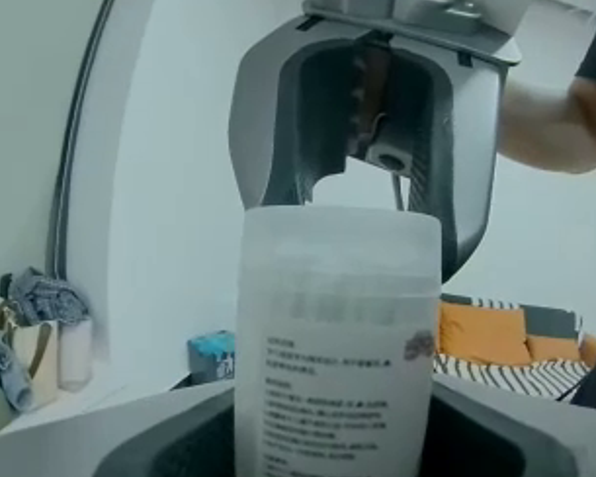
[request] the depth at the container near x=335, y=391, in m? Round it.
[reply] 0.07 m.
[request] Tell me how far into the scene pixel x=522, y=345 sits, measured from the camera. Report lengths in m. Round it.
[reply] I'd estimate 1.31 m.
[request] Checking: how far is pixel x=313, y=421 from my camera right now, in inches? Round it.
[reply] Looks like 3 in.
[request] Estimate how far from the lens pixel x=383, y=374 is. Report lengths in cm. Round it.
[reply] Approximately 7 cm.
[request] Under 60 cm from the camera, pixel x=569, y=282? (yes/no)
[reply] No.
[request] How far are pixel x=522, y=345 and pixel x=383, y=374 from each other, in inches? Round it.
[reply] Looks like 72 in.
